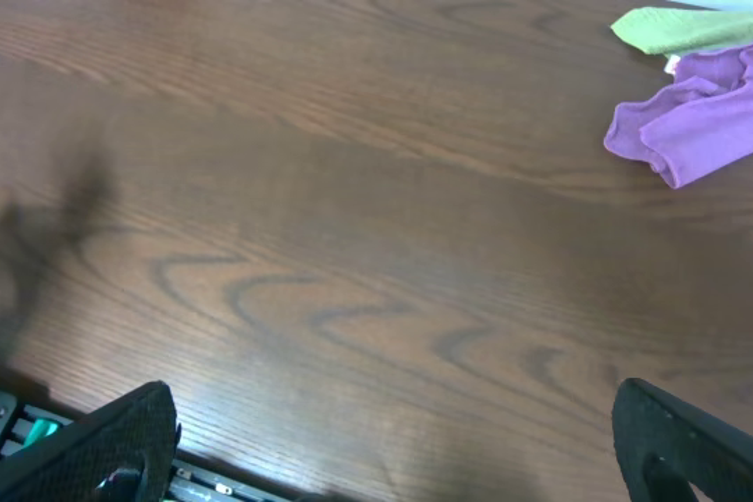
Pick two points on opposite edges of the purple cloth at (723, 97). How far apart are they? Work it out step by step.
Actual size: about 13.2 cm
Endpoints: (703, 53), (749, 153)
Size in the image = sqrt((749 - 703)^2 + (153 - 53)^2) = 110 px
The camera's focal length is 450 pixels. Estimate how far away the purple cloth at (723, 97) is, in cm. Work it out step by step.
Depth = focal length * actual size / size in the image = 450 * 13.2 / 110 = 54.0 cm
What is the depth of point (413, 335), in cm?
47.6
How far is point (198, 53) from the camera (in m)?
0.62
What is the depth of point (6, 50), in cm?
63.0
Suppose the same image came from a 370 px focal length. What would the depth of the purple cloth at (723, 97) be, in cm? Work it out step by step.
Depth = focal length * actual size / size in the image = 370 * 13.2 / 110 = 44.4 cm
